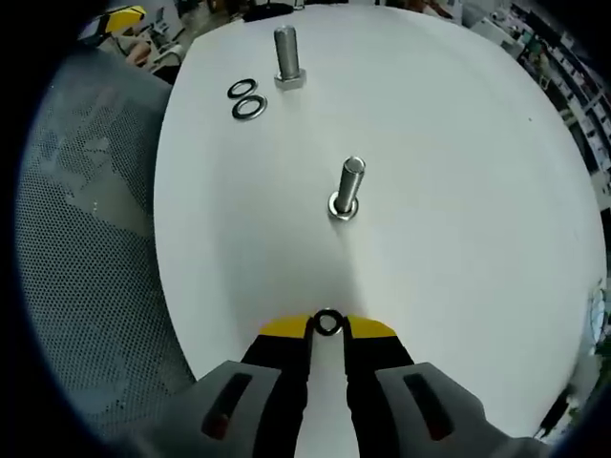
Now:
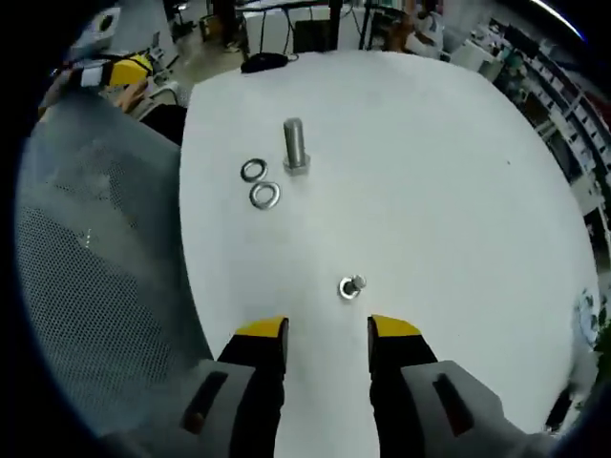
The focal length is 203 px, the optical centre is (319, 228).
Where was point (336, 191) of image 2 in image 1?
[332, 102]
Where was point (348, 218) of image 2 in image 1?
[345, 128]
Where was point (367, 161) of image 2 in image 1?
[370, 81]
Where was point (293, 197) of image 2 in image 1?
[282, 107]
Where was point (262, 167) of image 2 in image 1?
[251, 85]
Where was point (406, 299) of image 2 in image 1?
[418, 229]
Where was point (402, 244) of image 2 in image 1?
[412, 162]
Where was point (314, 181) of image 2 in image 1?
[308, 94]
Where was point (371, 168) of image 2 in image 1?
[375, 87]
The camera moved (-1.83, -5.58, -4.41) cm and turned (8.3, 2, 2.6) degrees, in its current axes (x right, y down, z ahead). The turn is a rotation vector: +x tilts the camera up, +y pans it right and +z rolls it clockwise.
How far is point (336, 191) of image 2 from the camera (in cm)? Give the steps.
Match in image 1: (332, 102)
Lens distortion: too large to triangulate
Depth by eye ≈ 23.4 cm
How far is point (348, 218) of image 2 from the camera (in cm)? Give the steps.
Match in image 1: (345, 128)
Lens distortion: too large to triangulate
Depth by eye ≈ 22.1 cm
